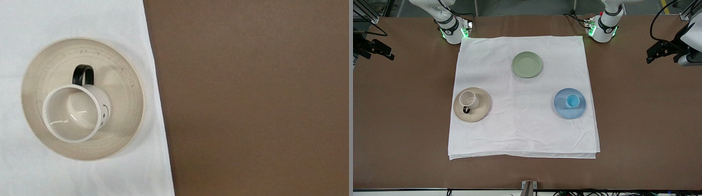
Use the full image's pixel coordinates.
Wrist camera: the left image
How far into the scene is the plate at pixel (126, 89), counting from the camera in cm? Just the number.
58.8

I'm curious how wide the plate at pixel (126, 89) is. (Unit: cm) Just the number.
22.6

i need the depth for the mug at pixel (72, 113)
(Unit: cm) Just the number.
59.8

